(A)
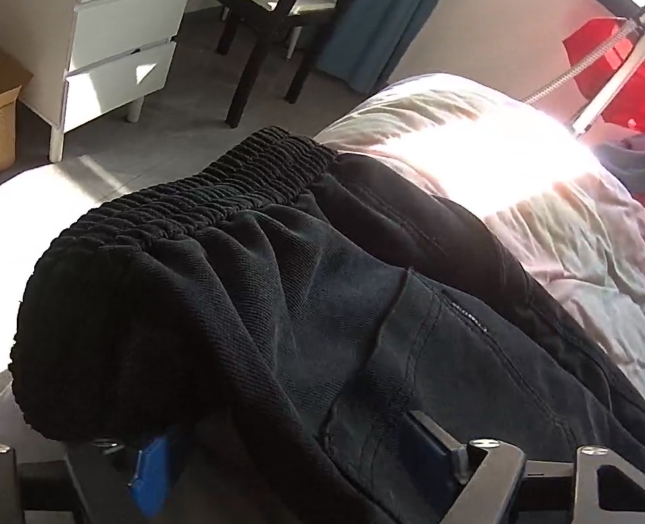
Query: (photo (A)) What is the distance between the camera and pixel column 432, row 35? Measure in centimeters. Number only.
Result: 179
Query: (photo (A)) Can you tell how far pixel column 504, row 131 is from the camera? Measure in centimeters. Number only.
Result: 65
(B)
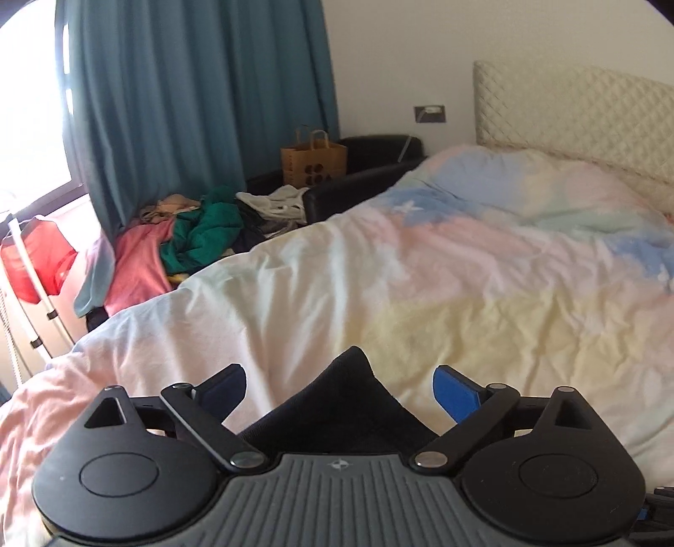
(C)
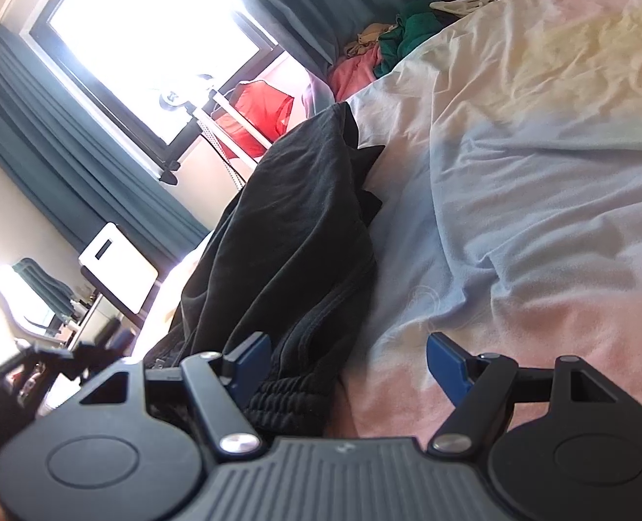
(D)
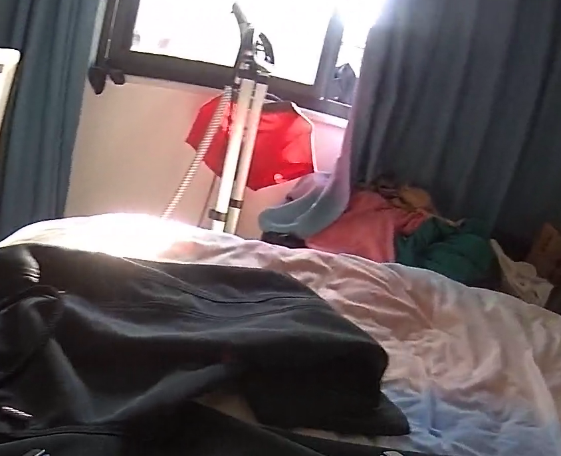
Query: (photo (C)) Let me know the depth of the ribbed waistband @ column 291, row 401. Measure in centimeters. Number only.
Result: 25
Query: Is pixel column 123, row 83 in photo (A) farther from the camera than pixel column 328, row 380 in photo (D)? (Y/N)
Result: Y
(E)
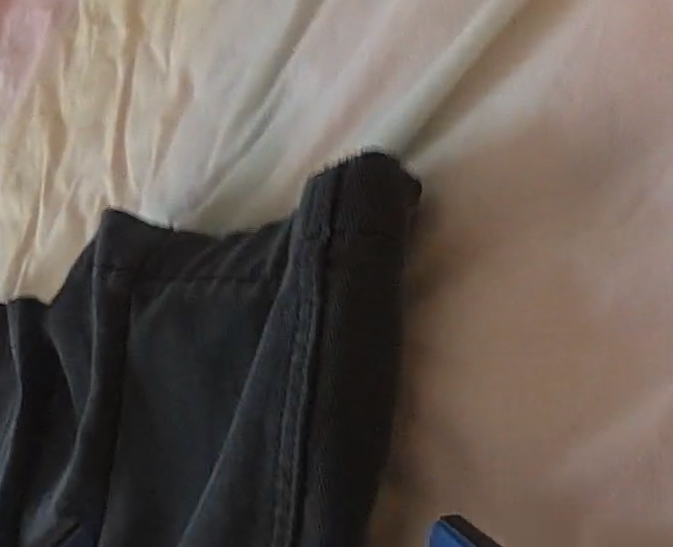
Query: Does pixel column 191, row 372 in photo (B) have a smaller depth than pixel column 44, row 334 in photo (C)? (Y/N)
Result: Y
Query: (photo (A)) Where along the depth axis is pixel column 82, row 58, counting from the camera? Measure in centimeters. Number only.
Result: 98
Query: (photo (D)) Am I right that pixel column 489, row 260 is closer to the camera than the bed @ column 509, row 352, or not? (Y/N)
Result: N
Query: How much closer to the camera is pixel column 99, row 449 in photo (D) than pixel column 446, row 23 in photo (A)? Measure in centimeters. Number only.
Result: 141
